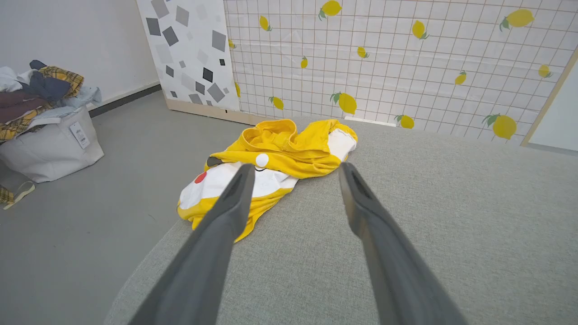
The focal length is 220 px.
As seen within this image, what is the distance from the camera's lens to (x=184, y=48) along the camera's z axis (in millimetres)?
1130

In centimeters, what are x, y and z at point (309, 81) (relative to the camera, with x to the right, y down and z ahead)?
(9.4, -32.8, 98.7)

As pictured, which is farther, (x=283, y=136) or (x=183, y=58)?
(x=183, y=58)

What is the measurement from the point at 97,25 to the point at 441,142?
73.23 inches

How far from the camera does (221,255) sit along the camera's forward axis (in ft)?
0.223

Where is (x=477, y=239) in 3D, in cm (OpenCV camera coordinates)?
(20.4, 9.2, 22.9)

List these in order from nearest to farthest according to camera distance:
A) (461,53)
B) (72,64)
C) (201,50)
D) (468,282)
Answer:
1. (468,282)
2. (461,53)
3. (201,50)
4. (72,64)

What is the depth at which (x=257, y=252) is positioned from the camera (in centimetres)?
23.6

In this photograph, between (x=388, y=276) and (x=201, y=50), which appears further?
(x=201, y=50)

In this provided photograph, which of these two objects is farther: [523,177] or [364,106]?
[364,106]

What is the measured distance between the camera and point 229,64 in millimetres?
1087

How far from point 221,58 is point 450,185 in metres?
1.086

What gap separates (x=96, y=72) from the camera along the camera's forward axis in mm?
1357

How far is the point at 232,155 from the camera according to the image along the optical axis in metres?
0.314

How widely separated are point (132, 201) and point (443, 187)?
37.51 inches

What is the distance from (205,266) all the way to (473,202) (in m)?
0.333

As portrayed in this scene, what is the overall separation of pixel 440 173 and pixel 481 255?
0.133m

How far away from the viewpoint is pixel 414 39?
76.5cm

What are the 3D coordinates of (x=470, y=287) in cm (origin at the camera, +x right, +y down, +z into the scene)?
(16.7, 12.2, 19.2)

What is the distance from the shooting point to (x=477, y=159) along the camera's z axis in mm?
350

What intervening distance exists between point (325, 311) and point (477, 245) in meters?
0.175

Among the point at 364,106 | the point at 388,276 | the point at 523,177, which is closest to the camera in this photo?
the point at 388,276

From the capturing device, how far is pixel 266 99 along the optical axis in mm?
1123
